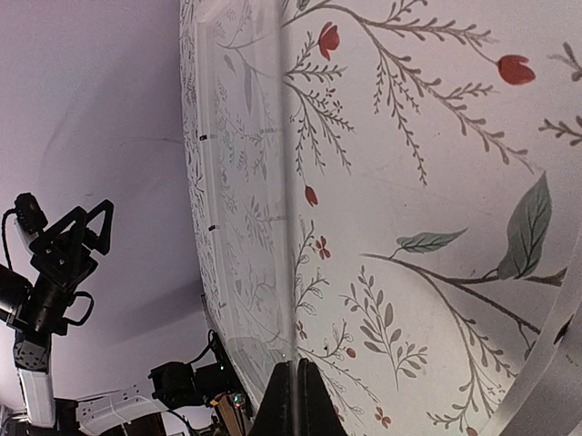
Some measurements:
Judging by depth only, is the spot at (x=406, y=92) nearer to the viewer than the spot at (x=182, y=310)? Answer yes or no.
Answer: Yes.
Give the depth of the spot at (x=383, y=138) relative to the camera.
Answer: Approx. 10.0 centimeters.
Determine whether the spot at (x=381, y=47) is positioned at a distance of less than 5 centimeters from the camera. Answer yes or no.
Answer: No.
Given the spot at (x=415, y=305) and the spot at (x=189, y=207), return the one closer to the camera.
Answer: The spot at (x=415, y=305).
Depth to the spot at (x=187, y=20), please.
Answer: Approx. 36.1 centimeters.
How distant is the spot at (x=415, y=305) from the spot at (x=383, y=138)?
Answer: Approx. 5.9 centimeters.
